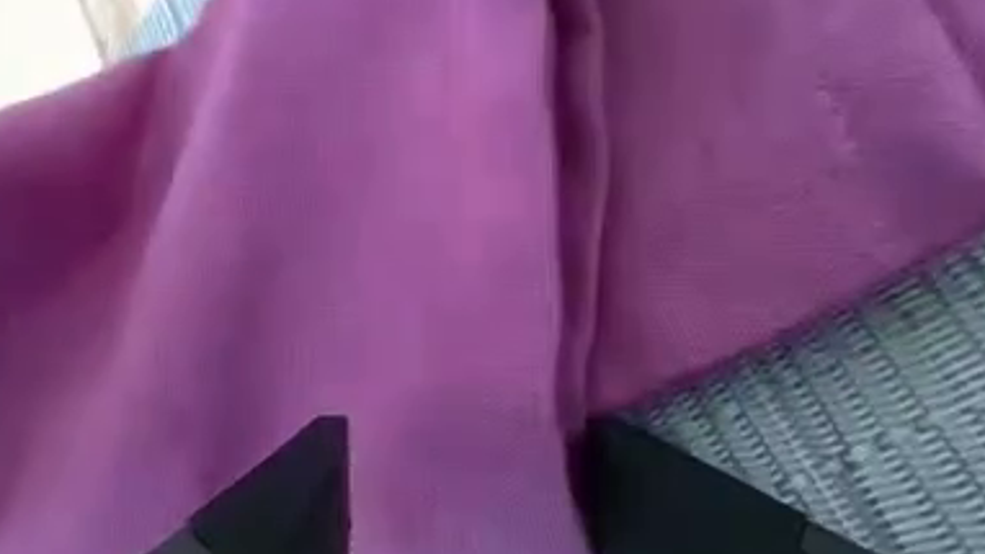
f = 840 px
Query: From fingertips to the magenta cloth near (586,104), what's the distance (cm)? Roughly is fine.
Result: 5
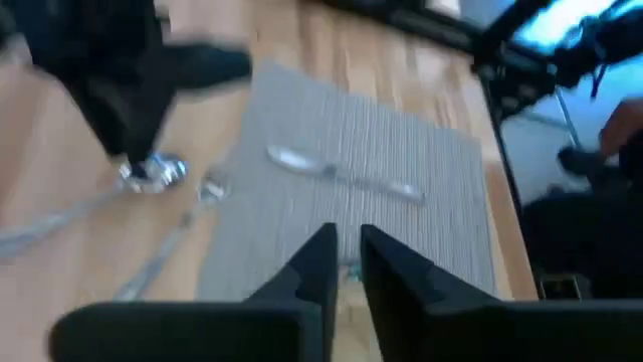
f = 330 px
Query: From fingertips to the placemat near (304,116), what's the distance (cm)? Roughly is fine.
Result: 32
